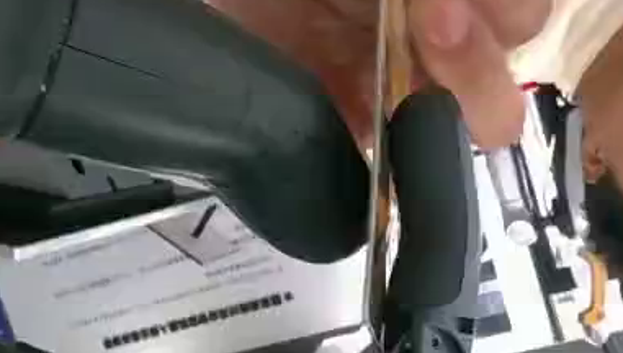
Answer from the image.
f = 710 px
Question: Compute the depth of the surface at <340, 286> in camera coordinates. Report lengths in feet.
Answer: 17.1

Question: How far off is the surface at <344, 277> from whoever took this picture (feet)?
Answer: 17.1

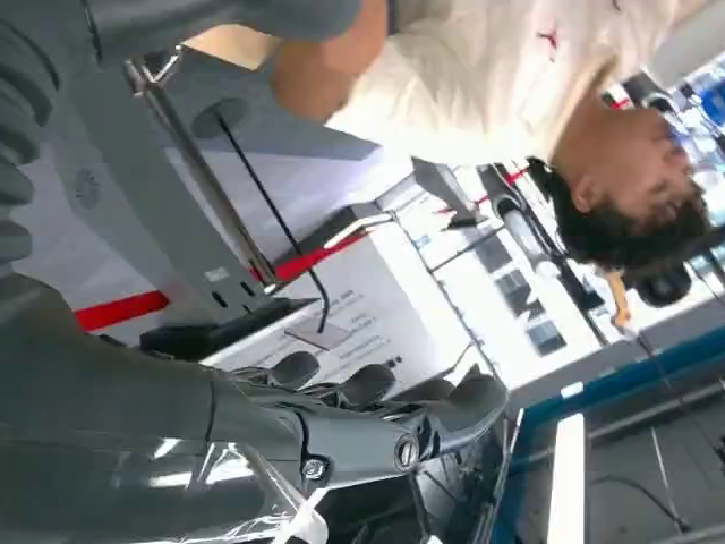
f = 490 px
Question: Compute the depth of the surface at <646, 456> in camera coordinates. Report lengths in feet.
Answer: 11.4

Question: How far off is the surface at <658, 465> from whoever took this picture (feet)?
Answer: 10.9

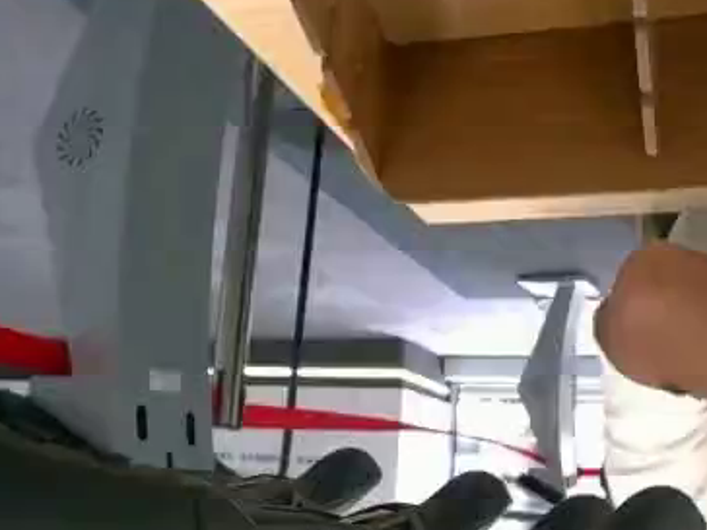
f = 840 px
Question: Compute the depth of the surface at <422, 105> in camera coordinates. Report lengths in feet.
Answer: 1.0

Question: How far off is the surface at <166, 2> from whoever took this picture (feet)?
Answer: 4.3

